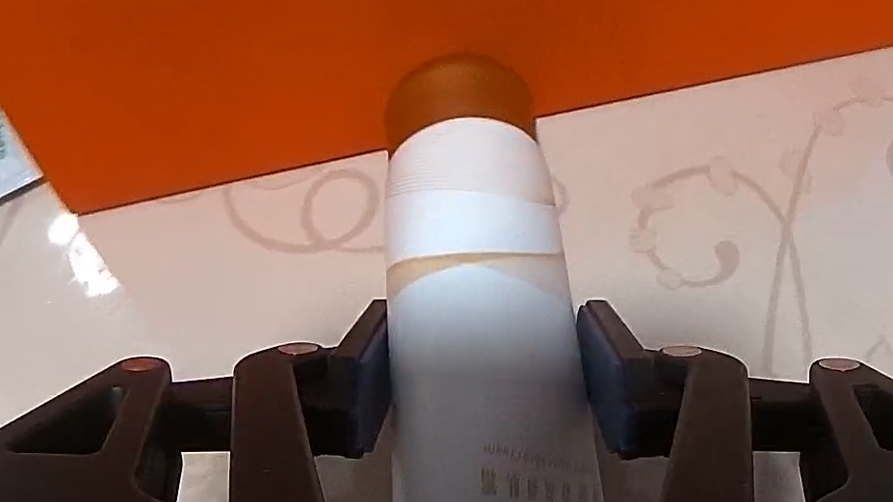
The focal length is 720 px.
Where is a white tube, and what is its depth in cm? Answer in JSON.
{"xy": [492, 419], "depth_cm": 10.7}
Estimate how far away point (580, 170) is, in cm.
20.3
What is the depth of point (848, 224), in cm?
18.9
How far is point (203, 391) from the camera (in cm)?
9.1
